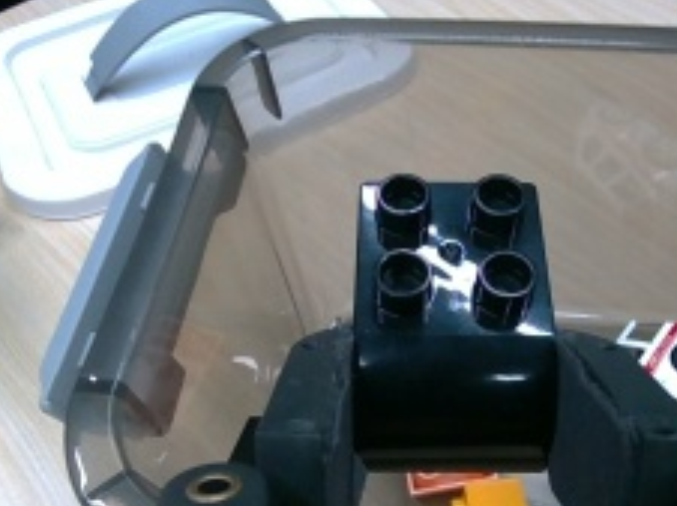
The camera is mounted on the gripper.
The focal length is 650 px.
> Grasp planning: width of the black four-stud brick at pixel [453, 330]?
3.2 centimetres.
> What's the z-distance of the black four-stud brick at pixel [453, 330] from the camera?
10.5 centimetres.
